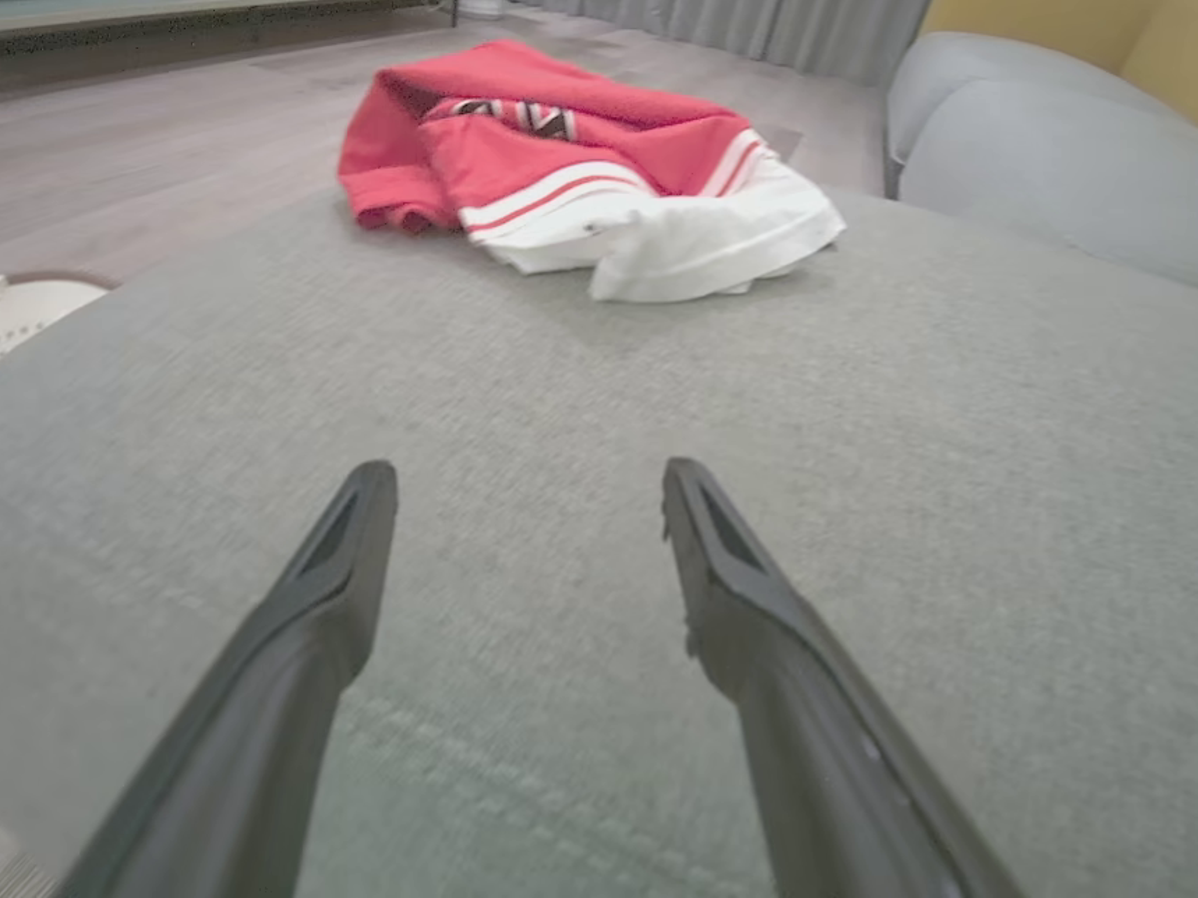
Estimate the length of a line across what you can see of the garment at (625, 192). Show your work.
Physical size ≈ 21.8 cm
Edges: (359, 109), (815, 252)
Size in pixels = sqrt((815 - 359)^2 + (252 - 109)^2) = 478 px
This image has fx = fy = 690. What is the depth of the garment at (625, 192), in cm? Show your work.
Distance = focal length * physical size / size in pixels = 690 * 21.8 / 478 = 31.5 cm
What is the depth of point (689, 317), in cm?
26.5
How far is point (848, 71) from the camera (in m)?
3.187
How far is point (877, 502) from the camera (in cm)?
20.1
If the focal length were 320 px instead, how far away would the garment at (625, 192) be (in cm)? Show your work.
Distance = focal length * physical size / size in pixels = 320 * 21.8 / 478 = 14.6 cm
